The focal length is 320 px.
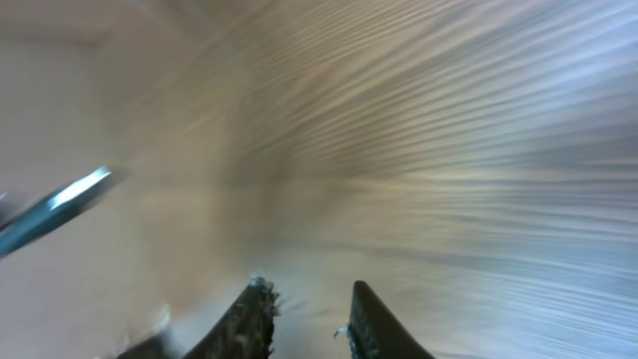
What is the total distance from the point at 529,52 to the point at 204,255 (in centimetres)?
57.6

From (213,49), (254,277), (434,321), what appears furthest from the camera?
(254,277)

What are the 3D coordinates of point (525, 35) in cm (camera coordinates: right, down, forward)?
(13.9, -9.5, 21.3)

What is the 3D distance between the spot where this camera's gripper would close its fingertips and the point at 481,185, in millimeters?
203

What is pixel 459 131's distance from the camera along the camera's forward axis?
25.3cm

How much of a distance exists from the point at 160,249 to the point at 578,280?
777 millimetres

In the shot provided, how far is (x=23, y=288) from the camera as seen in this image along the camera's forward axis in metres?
0.701

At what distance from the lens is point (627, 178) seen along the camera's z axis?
193mm

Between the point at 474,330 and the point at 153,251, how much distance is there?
29.93 inches

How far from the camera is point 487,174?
245 mm

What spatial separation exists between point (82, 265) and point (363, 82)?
0.826m

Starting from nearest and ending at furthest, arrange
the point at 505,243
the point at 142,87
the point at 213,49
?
the point at 505,243 → the point at 213,49 → the point at 142,87

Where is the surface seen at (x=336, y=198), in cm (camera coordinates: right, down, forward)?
(2.2, 2.3, 35.4)

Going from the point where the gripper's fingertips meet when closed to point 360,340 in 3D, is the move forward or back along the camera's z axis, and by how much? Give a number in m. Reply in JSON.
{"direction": "back", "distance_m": 0.021}

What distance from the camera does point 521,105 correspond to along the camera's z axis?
22.1 cm

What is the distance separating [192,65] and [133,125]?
0.326 m

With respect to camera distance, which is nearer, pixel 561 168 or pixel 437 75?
pixel 561 168

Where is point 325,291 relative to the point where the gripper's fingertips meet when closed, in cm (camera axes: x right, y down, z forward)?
(1.2, 10.4, 30.1)

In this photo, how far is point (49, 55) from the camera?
2.459ft

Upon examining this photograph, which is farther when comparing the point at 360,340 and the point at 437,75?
the point at 437,75

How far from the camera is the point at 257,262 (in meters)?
0.487

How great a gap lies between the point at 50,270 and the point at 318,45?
0.809 meters

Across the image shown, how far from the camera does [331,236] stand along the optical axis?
0.370 meters

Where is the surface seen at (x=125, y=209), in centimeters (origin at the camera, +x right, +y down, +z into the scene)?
(-49.8, 8.3, 83.9)

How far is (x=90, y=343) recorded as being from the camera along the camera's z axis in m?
0.771

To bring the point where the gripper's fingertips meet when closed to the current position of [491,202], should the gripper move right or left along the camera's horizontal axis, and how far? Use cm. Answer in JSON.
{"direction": "right", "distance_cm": 13.5}

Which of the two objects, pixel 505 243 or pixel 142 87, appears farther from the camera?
pixel 142 87
